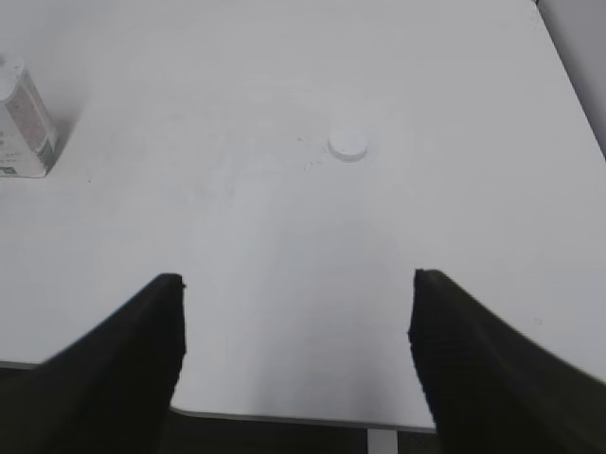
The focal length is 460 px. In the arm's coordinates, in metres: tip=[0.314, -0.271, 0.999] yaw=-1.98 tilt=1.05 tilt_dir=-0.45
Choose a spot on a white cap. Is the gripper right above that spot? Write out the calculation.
White cap: at (347, 144)
Where the gripper would land: (275, 452)
Offset right in the picture ≈ 0.071 m
Offset up in the picture ≈ 0.281 m
Picture right, in the arm's axes = (cos(yaw), sin(yaw)) = (cos(-1.98), sin(-1.98)) = (-0.398, -0.917)
Picture up, in the arm's axes = (-sin(yaw), cos(yaw)) = (0.917, -0.398)
Move = offset right × picture right + offset up × picture up = 0.071 × (-0.398, -0.917) + 0.281 × (0.917, -0.398) = (0.229, -0.177) m
New position = tip + move = (0.314, -0.271) + (0.229, -0.177) = (0.543, -0.448) m
Length of the move = √(0.229² + (-0.177)²) = 0.289 m
Lined up (within 0.02 m)? 0.289 ≥ 0.02, so no
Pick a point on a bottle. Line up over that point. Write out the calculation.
Bottle: at (28, 134)
Where the gripper would land: (275, 452)
Offset right in the picture ≈ -0.212 m
Offset up in the picture ≈ 0.236 m
Picture right, in the arm's axes = (cos(yaw), sin(yaw)) = (cos(-1.98), sin(-1.98)) = (-0.398, -0.917)
Picture up, in the arm's axes = (-sin(yaw), cos(yaw)) = (0.917, -0.398)
Move = offset right × picture right + offset up × picture up = -0.212 × (-0.398, -0.917) + 0.236 × (0.917, -0.398) = (0.301, 0.100) m
New position = tip + move = (0.314, -0.271) + (0.301, 0.100) = (0.615, -0.171) m
Length of the move = √(0.301² + 0.100²) = 0.317 m
Lined up to begin with (within 0.02 m)? 0.317 ≥ 0.02, so no
